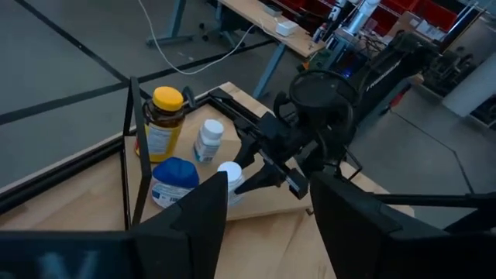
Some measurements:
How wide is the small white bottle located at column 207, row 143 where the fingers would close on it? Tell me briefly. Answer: Probably around 4.5cm.
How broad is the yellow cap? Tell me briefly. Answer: 4.7cm
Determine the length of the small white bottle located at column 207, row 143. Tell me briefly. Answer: Roughly 8.8cm at its longest.
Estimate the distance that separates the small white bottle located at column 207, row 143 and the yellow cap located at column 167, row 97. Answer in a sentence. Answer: I'd say 11.6cm.
